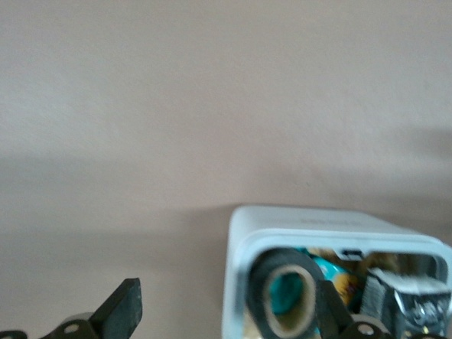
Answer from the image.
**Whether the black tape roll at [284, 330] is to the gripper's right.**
Yes

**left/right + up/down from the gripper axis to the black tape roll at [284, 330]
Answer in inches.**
1.4 in to the right / 1.2 in down.

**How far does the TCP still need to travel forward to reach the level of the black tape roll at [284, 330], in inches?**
Approximately 0.8 in.

